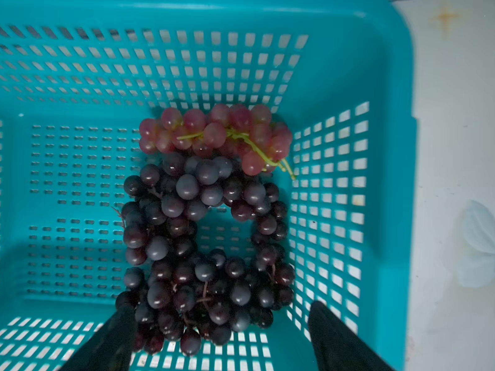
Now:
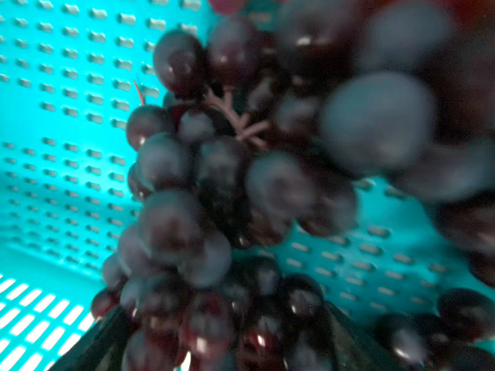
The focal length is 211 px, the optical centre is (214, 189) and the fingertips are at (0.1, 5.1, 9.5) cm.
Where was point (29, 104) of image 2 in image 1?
[50, 202]
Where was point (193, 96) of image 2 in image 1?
[143, 193]
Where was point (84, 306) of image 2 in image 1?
[84, 320]
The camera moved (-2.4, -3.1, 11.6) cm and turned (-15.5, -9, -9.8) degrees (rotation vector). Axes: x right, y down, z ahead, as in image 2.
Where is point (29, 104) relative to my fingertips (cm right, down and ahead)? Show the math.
Match in image 1: (50, 202)
Lens distortion: small
With the camera's turn undone = (50, 202) rotated by (15.5, 9, 9.8) degrees = (98, 122)
Shift in x = 98 − 29 = 69 px
Pixels from centre = 98 − 214 = -116 px
Depth = (focal length × move right − pixels from centre × move ahead) ÷ shift = (211 × (-2.4) − (-116) × 11.6) ÷ 69 = (-506.4 − (-1345.6)) ÷ 69 = 839.2 ÷ 69 = 12.2 cm
Right of the camera ≈ -10.8 cm
Down from the camera ≈ -4.6 cm
Offset = (right, down, depth) − fingertips = (-10.8, -4.6, 12.2) − (0.1, 5.1, 9.5) = (-10.9, -9.7, 2.7) cm
Between the fingers? no
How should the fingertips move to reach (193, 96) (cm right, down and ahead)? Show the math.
Match in image 1: (143, 193)
Lens distortion: small, but non-square pixels can throw off triangulation
Depth ≈ 7.9 cm
Right of the camera ≈ -0.8 cm
Down from the camera ≈ -3.3 cm
Offset = (right, down, depth) − fingertips = (-0.8, -3.3, 7.9) − (0.1, 5.1, 9.5) = (-0.9, -8.4, -1.6) cm
Between the fingers? no
